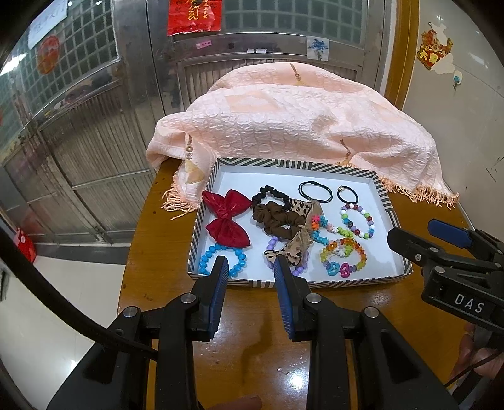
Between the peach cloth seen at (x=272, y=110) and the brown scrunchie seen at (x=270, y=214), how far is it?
My estimate is 21.1 cm.
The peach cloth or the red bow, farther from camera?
The peach cloth, by depth.
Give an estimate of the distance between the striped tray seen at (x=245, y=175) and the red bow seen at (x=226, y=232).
Around 14.6 cm.
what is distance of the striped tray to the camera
It's 37.6 cm away.
